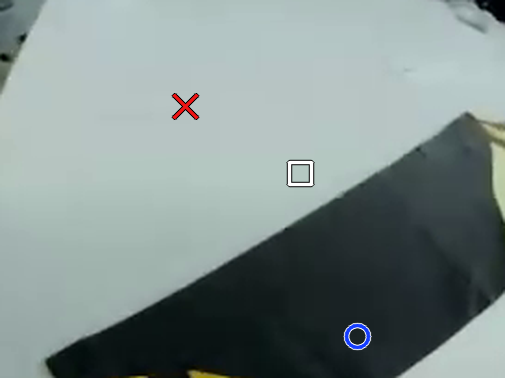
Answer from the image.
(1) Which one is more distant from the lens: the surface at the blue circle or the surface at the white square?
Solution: the surface at the white square
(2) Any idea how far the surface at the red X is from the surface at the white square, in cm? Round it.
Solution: 11 cm
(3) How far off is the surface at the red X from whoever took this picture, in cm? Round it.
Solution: 32 cm
